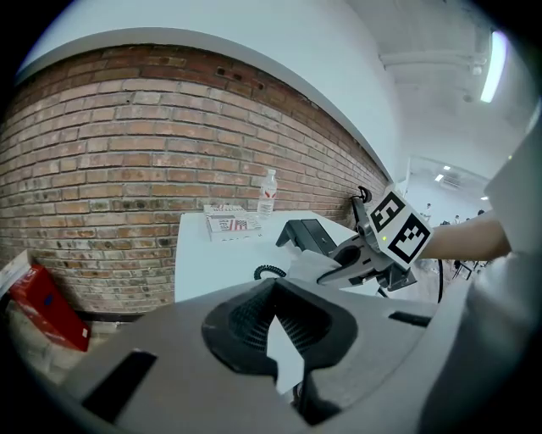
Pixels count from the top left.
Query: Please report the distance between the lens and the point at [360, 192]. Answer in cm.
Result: It's roughly 138.7 centimetres from the lens.
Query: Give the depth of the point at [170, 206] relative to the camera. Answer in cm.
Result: The camera is 45.1 centimetres from the point at [170, 206].
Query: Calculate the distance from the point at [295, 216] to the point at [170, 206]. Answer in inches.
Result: Best guess: 24.6 inches.
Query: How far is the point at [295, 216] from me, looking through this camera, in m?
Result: About 0.732 metres.
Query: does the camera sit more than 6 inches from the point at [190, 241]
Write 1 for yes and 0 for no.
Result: 1
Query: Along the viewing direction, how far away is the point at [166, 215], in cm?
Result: 45.1 centimetres.
